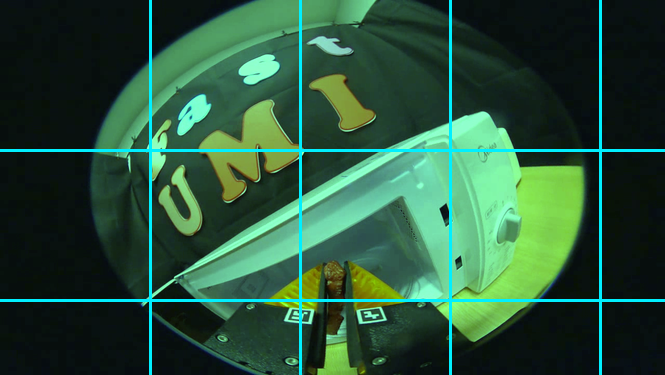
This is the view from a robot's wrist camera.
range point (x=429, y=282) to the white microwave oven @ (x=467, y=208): 15 cm
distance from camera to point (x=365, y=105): 53 cm
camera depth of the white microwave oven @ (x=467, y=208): 10 cm
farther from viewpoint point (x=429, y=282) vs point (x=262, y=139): point (x=262, y=139)
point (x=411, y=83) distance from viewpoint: 52 cm
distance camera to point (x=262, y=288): 27 cm
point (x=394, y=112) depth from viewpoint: 54 cm
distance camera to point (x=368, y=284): 10 cm
